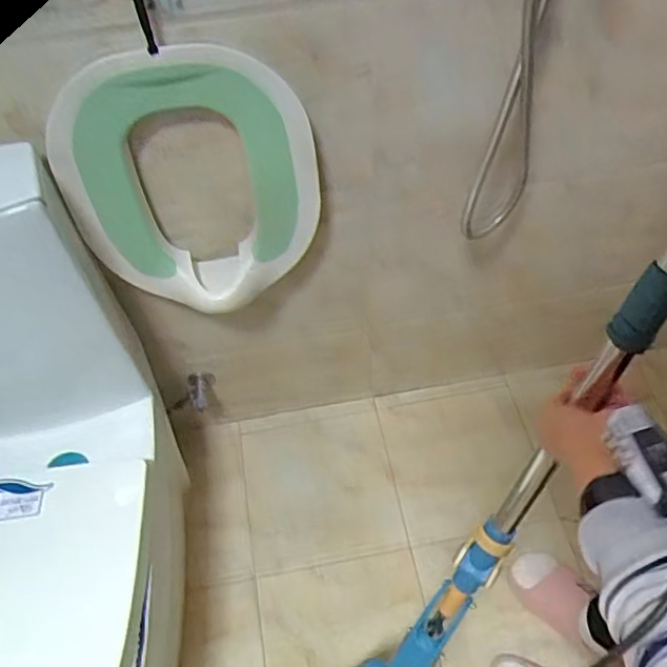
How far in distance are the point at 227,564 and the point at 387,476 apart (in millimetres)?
355

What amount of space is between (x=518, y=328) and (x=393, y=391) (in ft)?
0.965

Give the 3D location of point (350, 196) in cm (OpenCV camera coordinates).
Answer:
(2.4, -18.9, 85.2)

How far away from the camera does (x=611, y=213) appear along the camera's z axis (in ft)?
3.299

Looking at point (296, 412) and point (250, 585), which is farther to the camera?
point (296, 412)

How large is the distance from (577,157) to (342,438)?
726 millimetres

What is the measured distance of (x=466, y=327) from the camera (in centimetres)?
120.4

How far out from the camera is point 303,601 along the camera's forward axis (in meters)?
1.146

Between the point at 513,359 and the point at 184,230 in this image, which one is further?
the point at 513,359

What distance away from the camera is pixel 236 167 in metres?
0.787

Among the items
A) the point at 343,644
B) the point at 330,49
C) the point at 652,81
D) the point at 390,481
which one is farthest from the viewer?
the point at 390,481

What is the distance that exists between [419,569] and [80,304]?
791mm

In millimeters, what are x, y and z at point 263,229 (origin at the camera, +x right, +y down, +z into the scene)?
(-92, -136, 814)

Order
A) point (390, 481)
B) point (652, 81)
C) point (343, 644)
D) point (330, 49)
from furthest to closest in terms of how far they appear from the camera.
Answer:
point (390, 481), point (343, 644), point (652, 81), point (330, 49)

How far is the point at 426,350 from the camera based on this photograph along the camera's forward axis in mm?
1240

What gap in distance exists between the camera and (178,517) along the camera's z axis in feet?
3.797

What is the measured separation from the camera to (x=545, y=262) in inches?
42.69

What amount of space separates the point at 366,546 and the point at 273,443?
284mm

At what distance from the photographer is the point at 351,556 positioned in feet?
3.882

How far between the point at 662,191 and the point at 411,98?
497mm

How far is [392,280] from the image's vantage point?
1.048m

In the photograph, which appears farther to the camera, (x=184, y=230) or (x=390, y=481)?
(x=390, y=481)

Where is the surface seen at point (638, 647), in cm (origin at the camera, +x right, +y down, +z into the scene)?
(16.0, 16.5, 32.6)
